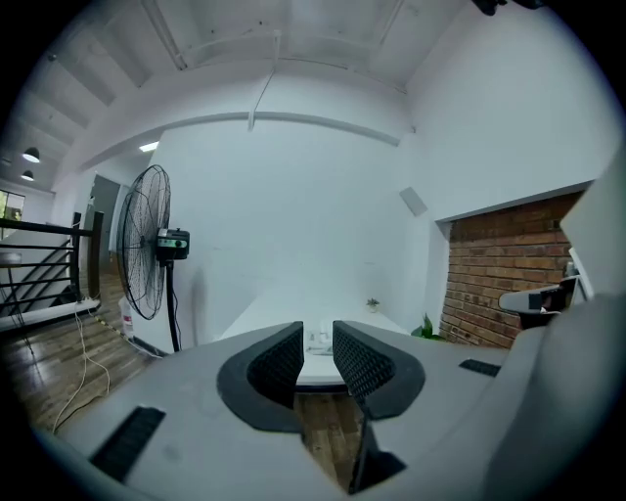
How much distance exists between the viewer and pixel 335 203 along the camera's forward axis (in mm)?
944

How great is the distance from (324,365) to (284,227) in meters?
0.751

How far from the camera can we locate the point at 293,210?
913 millimetres

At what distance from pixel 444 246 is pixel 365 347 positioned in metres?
1.199

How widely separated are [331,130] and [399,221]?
875 millimetres

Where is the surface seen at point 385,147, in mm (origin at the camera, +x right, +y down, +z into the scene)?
(588, -847, 1009)

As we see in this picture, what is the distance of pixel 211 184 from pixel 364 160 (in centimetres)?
111.4

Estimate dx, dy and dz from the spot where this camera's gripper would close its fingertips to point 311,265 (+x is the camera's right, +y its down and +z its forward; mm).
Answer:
(-27, 47, 803)

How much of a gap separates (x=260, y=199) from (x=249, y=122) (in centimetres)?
67.1

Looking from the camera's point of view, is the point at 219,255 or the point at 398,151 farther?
the point at 398,151

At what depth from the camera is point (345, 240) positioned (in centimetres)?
94.2

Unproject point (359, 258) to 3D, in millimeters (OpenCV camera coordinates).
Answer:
(295, 61, 948)

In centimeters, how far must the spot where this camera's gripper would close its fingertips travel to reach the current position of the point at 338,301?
87.3

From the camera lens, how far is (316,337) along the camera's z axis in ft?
1.558

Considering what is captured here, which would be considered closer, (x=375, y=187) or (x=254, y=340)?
(x=254, y=340)

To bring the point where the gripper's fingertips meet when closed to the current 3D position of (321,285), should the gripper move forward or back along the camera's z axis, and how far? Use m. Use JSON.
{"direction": "forward", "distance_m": 0.803}

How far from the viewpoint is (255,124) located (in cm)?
90.1

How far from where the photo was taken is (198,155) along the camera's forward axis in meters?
0.847

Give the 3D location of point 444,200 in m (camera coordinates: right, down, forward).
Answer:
(0.867, -0.331, 0.771)

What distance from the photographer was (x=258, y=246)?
881 millimetres

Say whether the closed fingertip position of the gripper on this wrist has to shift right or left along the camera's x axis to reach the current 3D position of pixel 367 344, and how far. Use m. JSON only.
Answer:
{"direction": "right", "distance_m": 0.021}

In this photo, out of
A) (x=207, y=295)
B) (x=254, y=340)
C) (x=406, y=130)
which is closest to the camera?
(x=254, y=340)

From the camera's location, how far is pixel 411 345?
0.063 m

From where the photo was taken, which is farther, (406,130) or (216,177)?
(406,130)

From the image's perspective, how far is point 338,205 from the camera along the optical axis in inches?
37.20

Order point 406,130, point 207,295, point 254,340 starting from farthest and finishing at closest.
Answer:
point 406,130, point 207,295, point 254,340

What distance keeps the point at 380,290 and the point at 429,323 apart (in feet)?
1.733
